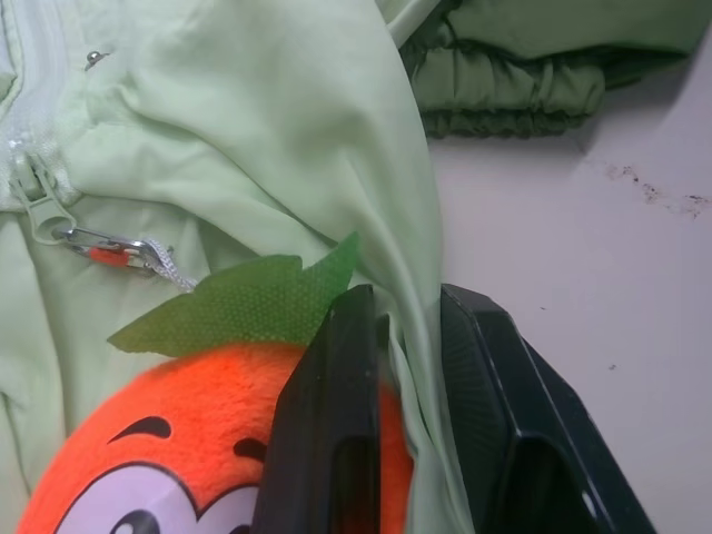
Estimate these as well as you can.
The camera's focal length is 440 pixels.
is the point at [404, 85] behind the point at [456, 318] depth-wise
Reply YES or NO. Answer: YES.
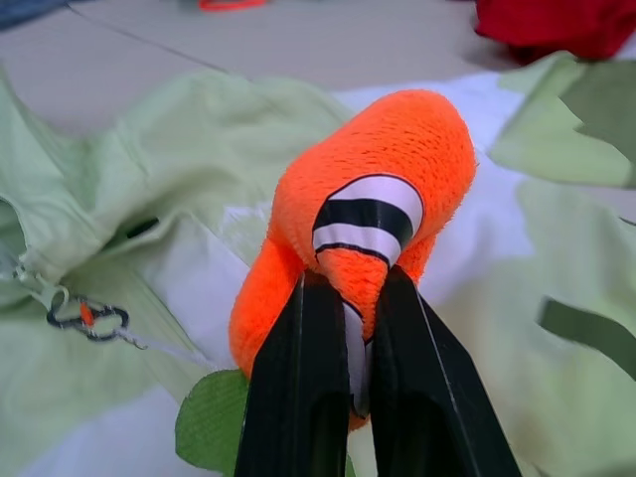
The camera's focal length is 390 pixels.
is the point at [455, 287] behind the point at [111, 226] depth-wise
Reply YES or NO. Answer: NO.
